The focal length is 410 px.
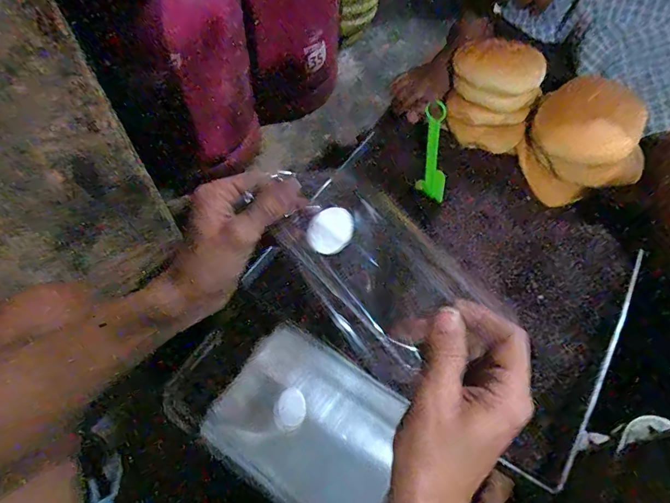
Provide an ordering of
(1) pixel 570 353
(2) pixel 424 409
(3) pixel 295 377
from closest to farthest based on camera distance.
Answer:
(2) pixel 424 409, (3) pixel 295 377, (1) pixel 570 353

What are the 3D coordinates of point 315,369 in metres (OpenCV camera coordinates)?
(-0.024, 0.144, 0.497)

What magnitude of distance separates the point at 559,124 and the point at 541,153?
0.151 ft

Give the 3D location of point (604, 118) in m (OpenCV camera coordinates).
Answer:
(0.381, -0.188, 0.579)

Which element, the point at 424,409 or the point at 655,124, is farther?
the point at 655,124

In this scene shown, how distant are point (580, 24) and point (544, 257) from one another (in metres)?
0.385

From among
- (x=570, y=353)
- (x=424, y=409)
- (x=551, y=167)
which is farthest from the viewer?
(x=551, y=167)

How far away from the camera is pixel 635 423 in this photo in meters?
0.493

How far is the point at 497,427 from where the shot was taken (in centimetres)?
23.1

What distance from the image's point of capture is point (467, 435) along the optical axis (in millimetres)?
231

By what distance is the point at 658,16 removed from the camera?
59.0 cm

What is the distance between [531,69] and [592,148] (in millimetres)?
148

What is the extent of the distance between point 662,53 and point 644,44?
0.092 ft

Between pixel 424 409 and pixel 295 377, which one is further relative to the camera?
pixel 295 377

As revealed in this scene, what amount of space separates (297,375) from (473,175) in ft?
1.332

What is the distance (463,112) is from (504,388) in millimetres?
509

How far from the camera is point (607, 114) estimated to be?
0.576 metres

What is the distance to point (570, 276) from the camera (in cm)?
59.9

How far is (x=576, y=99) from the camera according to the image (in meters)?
0.589

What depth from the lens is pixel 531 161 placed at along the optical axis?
636 millimetres

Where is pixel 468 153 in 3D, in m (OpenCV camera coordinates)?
(0.213, -0.157, 0.655)

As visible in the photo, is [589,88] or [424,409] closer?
[424,409]

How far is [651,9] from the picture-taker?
23.28 inches
